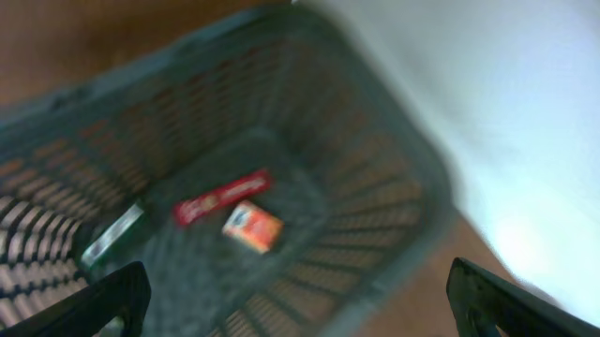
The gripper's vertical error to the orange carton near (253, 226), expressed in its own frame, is 214 millimeters down.
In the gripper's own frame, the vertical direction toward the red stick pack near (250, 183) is down.
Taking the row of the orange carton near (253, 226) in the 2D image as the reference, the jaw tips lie below it.
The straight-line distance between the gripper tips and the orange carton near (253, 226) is 386 millimeters.
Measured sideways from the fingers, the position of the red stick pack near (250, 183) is 84 millimeters to the left.
